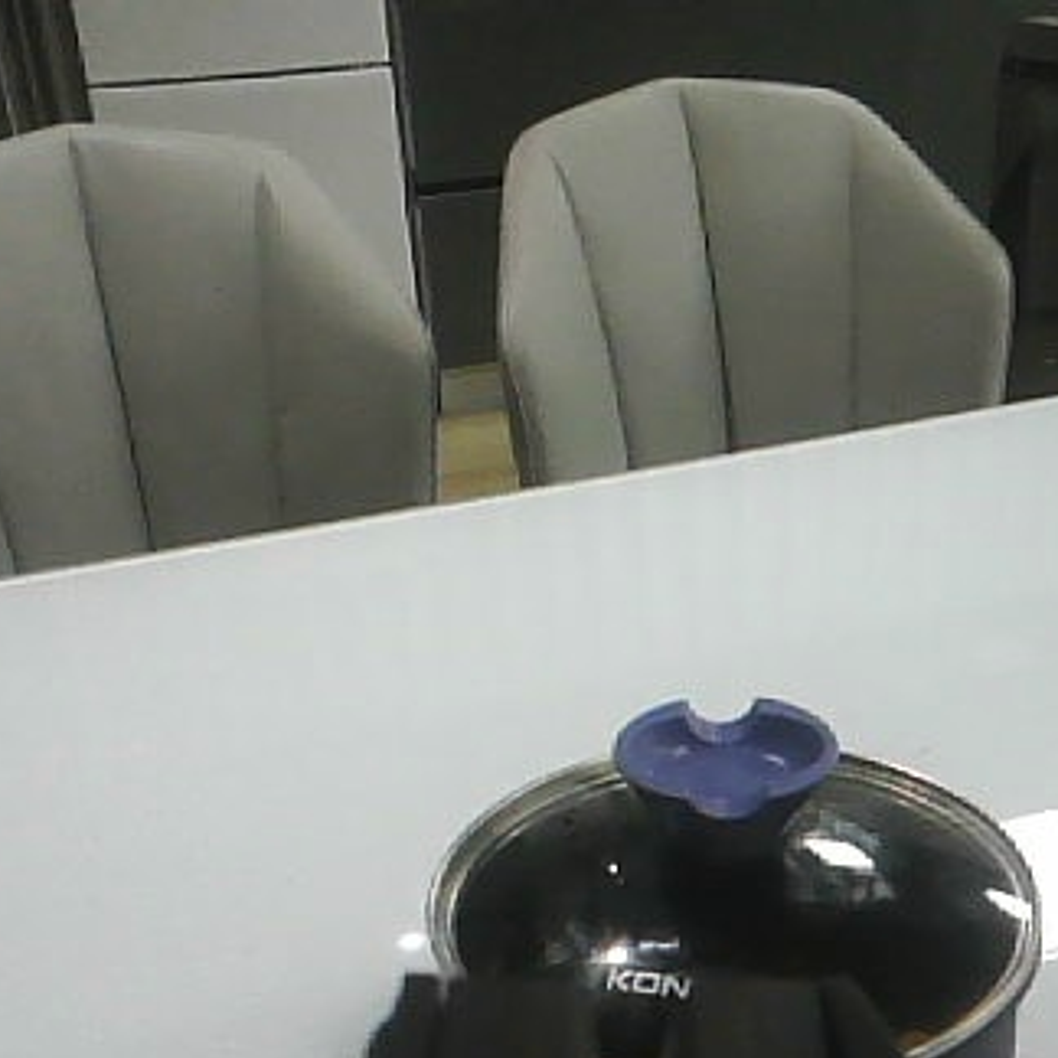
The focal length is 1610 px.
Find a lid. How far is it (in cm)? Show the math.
Pixel: (739, 847)
Edges: (433, 922), (1017, 855)
Span in the image = √((1017 - 433)² + (922 - 855)²) = 588 px
Physical span ≈ 16.7 cm
Depth = focal length · physical span / span in the image = 1610 · 16.7 / 588 = 45.7 cm
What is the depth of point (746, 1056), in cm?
11.1
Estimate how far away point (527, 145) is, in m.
1.35
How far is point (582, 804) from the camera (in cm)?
49.9
